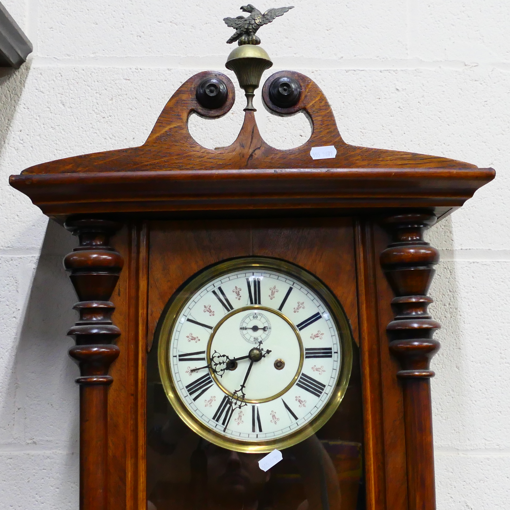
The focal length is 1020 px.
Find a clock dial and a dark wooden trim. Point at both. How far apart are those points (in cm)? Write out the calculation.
Clock dial: pixel (255, 354), depth ≈ 100.2 cm
Dark wooden trim: pixel (247, 170), depth ≈ 96.3 cm
Difference in the image plane ≈ 17.7 cm
Depth difference = 100.2 − 96.3 = 3.9 cm
Total distance = √(difference in the image plane² + depth difference²) = √(17.7² + 3.9²) = 18.1 cm
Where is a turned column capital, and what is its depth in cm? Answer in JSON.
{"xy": [94, 297], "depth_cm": 99.0}
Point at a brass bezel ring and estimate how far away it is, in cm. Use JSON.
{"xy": [253, 267], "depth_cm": 101.9}
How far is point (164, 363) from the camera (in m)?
1.004
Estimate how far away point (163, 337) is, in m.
1.006
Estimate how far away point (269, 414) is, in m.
0.998
